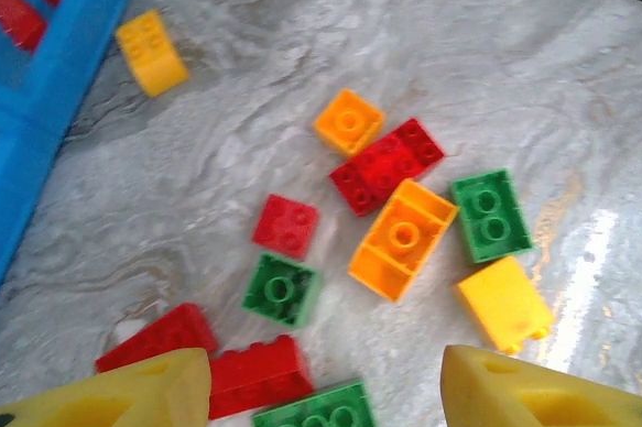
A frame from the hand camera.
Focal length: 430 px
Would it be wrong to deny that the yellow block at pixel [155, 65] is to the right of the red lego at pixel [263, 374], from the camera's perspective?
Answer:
no
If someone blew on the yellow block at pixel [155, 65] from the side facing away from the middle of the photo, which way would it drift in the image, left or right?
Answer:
right
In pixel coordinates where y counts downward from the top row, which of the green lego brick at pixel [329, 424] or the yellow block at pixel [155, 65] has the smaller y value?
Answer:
the yellow block
